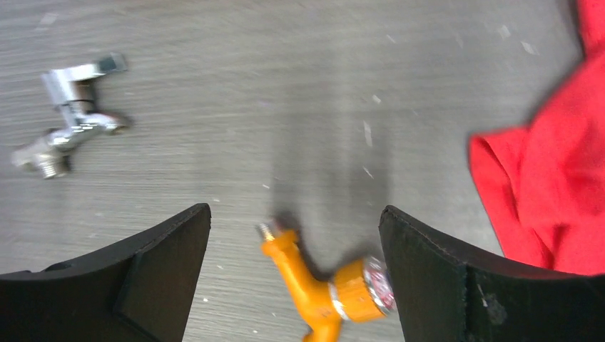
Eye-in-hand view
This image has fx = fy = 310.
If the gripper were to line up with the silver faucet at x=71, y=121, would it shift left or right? left
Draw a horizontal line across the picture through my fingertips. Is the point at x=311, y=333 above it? no
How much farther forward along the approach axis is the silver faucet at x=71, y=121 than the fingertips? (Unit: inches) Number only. 4.7
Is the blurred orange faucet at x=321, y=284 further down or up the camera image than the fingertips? down
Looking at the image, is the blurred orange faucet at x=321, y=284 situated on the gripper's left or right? right
